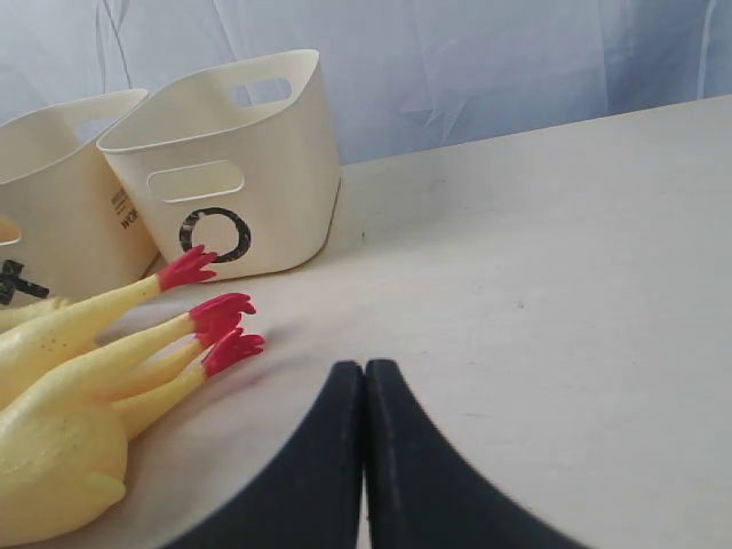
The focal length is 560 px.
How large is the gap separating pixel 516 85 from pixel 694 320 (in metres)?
0.473

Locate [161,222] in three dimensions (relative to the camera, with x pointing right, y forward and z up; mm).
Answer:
(-176, 494, 25)

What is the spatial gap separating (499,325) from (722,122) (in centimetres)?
35.6

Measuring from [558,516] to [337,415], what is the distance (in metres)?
0.230

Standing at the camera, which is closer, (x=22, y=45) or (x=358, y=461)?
(x=358, y=461)

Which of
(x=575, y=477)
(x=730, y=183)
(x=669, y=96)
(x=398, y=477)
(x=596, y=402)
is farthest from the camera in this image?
(x=669, y=96)

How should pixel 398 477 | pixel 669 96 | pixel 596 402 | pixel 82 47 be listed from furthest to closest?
pixel 82 47 → pixel 669 96 → pixel 596 402 → pixel 398 477

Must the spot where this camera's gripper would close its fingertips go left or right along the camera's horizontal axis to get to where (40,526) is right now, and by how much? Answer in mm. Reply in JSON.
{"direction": "left", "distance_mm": 162}

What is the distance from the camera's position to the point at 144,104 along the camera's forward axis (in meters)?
0.571

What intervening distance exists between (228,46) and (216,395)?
53.5 cm

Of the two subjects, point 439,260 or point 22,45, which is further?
point 22,45

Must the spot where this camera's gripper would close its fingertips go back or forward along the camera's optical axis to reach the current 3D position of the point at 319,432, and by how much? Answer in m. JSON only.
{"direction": "back", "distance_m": 0.034}

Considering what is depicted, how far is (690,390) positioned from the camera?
0.315 metres

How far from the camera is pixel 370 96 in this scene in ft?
2.575

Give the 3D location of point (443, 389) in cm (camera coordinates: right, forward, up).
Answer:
(5.0, 35.4, -8.7)

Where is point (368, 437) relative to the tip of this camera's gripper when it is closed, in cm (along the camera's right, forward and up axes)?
(0.1, -2.6, 0.1)

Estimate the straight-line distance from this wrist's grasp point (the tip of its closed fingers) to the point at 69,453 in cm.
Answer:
23.7

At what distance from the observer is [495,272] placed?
1.443ft

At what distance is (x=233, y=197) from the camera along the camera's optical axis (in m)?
0.466

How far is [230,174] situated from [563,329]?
289 mm

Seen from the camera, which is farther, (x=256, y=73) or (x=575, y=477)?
(x=256, y=73)

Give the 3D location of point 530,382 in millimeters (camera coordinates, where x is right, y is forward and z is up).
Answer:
(101, 343, -80)

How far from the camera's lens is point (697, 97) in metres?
0.723

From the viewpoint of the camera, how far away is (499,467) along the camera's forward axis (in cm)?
30.1

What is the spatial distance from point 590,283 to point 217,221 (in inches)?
11.87

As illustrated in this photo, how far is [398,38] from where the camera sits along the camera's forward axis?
73.4cm

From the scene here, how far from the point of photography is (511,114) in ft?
2.537
